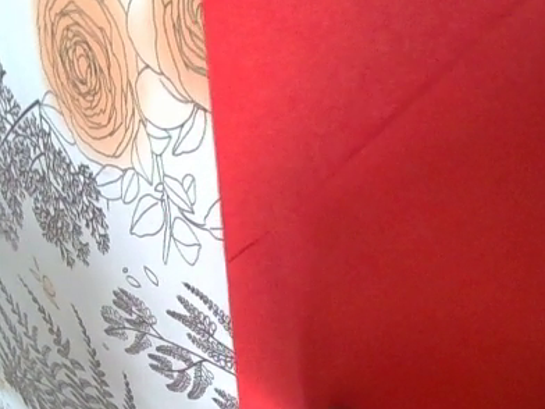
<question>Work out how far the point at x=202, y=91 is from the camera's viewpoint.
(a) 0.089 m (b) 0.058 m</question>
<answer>a</answer>
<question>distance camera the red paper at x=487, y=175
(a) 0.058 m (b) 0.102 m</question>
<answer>a</answer>
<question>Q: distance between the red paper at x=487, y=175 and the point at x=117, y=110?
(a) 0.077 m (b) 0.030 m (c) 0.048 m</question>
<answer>a</answer>
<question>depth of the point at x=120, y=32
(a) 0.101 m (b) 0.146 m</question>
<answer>a</answer>
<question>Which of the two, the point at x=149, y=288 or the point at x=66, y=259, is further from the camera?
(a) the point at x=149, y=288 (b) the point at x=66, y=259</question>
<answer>b</answer>
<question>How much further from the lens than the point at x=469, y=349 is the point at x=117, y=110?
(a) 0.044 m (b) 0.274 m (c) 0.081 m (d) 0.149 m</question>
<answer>a</answer>
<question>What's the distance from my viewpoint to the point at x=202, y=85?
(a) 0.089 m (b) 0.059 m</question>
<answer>a</answer>
